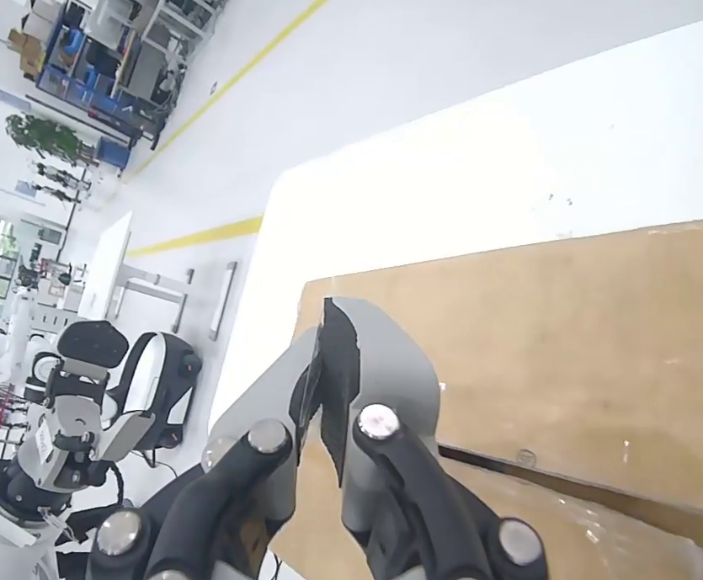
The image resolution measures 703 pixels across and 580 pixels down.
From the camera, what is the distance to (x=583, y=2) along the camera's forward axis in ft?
3.990

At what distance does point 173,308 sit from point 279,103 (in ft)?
5.191

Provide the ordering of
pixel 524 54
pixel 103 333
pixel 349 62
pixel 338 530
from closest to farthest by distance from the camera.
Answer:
pixel 338 530
pixel 103 333
pixel 524 54
pixel 349 62

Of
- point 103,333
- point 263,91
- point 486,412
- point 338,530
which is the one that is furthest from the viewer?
point 263,91

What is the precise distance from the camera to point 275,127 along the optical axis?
2583mm

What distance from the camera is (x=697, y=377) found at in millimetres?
154

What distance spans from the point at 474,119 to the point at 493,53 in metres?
1.130

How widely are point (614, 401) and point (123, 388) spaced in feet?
7.963

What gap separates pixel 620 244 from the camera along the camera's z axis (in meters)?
0.195

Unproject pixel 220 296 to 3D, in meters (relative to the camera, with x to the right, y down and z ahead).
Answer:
(-0.812, 0.052, 2.439)

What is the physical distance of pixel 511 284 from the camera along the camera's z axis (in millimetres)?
230

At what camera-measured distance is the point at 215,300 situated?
247.7 cm

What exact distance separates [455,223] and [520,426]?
0.324 metres

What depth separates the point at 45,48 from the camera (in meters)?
4.386

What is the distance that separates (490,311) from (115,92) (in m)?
5.793

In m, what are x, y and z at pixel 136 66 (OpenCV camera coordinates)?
(-2.438, -2.514, 4.630)

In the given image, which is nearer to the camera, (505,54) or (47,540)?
(47,540)

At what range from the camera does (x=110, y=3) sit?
14.324ft

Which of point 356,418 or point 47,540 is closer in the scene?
point 356,418

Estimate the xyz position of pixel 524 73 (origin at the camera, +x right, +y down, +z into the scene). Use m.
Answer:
(0.522, -0.656, 1.305)

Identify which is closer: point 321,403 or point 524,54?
point 321,403

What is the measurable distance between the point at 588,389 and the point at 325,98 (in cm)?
228.4

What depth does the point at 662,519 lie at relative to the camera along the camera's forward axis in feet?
0.481
